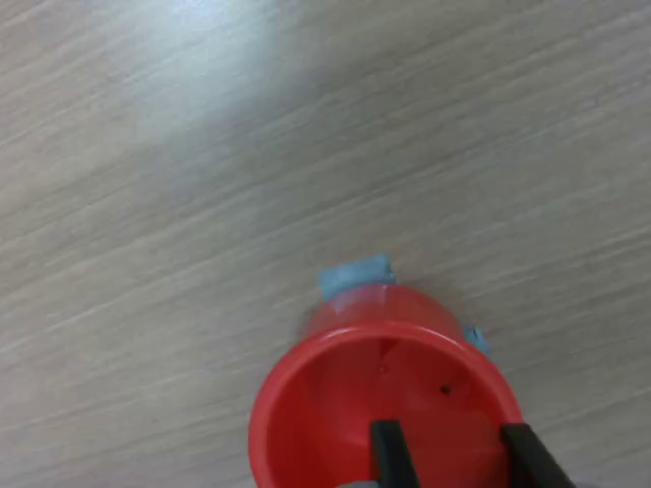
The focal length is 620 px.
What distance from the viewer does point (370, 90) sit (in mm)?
261

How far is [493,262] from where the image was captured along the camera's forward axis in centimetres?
27.3

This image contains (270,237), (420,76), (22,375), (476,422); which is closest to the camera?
(476,422)

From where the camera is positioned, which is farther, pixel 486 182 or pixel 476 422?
pixel 486 182

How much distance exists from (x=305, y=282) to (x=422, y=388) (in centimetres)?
7.2

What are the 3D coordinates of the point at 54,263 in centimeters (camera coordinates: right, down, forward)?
(-12.5, 0.8, 29.0)

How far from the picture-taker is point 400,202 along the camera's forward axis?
0.271 m

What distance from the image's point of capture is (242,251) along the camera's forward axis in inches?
11.08

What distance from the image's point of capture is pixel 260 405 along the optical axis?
0.710 ft

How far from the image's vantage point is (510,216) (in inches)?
10.56

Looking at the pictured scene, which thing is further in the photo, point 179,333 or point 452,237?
point 179,333

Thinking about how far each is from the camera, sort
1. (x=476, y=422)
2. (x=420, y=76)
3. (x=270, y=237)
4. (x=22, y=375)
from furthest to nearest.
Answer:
1. (x=22, y=375)
2. (x=270, y=237)
3. (x=420, y=76)
4. (x=476, y=422)

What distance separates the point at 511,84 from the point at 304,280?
121 mm

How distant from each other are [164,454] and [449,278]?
0.538 ft

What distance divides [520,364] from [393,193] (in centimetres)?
9.7

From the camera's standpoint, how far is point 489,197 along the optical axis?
0.267 m

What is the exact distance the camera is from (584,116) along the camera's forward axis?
256 mm

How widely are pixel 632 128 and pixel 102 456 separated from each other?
0.939 feet

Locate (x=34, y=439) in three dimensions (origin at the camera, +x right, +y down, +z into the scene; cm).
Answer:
(-14.4, 9.6, 31.2)

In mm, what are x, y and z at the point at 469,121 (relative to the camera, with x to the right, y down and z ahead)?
(60, -52, 260)

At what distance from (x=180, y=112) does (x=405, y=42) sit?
0.326 ft

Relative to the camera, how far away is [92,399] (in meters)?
0.305
